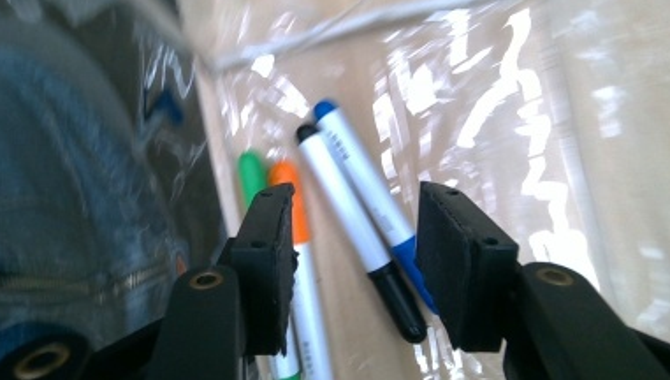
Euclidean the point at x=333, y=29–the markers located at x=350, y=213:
108 mm
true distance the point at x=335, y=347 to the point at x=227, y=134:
140 mm
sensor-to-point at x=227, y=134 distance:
226 mm
